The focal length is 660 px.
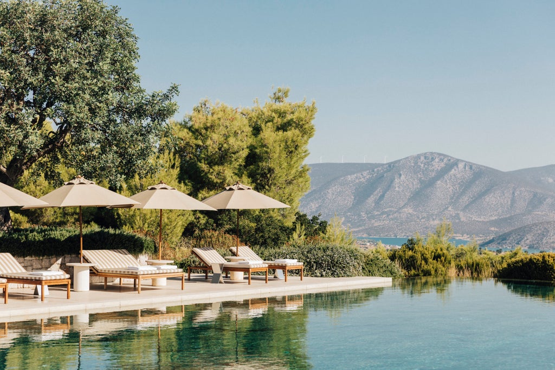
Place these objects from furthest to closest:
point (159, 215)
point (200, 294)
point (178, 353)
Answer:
point (159, 215) → point (200, 294) → point (178, 353)

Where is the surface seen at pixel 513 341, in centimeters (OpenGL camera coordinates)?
(354, -235, -995)

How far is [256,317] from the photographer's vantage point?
1166 centimetres

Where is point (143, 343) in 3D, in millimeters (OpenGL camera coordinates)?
(-1830, -2159, -9062)

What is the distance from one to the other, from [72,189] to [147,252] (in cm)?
444

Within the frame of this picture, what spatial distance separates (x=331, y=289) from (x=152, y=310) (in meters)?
5.91

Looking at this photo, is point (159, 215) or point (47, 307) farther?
point (159, 215)

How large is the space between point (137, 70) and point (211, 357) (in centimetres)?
1635

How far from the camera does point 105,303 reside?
1280 cm

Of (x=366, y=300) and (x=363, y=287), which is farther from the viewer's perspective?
(x=363, y=287)

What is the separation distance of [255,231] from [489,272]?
28.0ft

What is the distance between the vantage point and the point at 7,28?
19.5 meters

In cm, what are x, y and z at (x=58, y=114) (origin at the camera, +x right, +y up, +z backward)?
(-658, 213, -1992)

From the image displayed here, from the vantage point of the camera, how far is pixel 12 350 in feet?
27.8

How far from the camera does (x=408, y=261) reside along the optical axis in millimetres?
23359

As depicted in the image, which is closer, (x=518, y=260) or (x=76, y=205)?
(x=76, y=205)

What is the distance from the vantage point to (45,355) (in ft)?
26.8

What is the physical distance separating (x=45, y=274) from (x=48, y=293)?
1152 millimetres

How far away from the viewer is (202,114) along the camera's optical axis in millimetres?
31875

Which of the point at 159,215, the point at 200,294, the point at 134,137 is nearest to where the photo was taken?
the point at 200,294

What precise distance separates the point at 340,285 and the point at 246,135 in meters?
14.4

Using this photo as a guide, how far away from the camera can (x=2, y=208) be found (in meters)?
21.1

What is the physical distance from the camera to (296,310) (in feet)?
41.7
